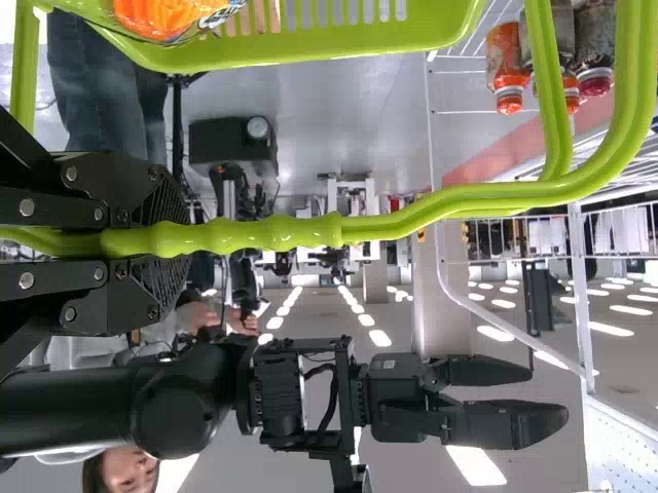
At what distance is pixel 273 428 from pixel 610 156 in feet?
1.049

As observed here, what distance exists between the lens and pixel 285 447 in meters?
0.350

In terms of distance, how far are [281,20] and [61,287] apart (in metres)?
0.295

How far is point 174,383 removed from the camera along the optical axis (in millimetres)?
333

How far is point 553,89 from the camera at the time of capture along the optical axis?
0.197m

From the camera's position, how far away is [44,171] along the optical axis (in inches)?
5.46

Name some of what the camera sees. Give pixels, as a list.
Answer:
- shiny orange bag (170,15)

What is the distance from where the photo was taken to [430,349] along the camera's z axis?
6.142 metres

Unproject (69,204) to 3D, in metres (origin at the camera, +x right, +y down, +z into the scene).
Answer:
(-0.092, -0.013, 0.142)

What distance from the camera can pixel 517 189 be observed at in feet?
0.564

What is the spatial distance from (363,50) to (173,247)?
0.259 meters

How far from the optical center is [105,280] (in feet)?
0.513

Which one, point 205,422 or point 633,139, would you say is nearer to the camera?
point 633,139

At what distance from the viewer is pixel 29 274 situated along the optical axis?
0.405 ft

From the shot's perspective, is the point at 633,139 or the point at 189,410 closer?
the point at 633,139

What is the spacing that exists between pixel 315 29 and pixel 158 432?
1.182 ft

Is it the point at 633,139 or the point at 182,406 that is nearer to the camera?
the point at 633,139

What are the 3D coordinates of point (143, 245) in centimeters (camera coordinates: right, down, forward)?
(-7.5, 0.1, 16.3)
